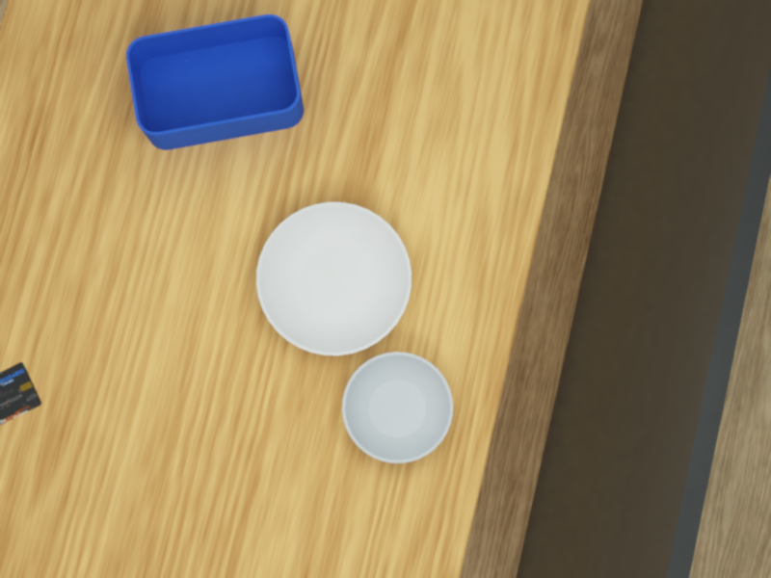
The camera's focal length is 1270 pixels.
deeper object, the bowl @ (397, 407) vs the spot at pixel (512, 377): The spot at pixel (512, 377).
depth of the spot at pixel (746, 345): 2.32 m.
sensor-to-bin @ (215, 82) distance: 1.46 m.
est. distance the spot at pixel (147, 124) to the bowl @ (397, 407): 0.43 m.
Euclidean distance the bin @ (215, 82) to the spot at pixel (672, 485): 0.68 m.
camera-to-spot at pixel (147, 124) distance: 1.45 m.
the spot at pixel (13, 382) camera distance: 1.42 m.
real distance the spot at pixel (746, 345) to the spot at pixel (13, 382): 1.40 m.
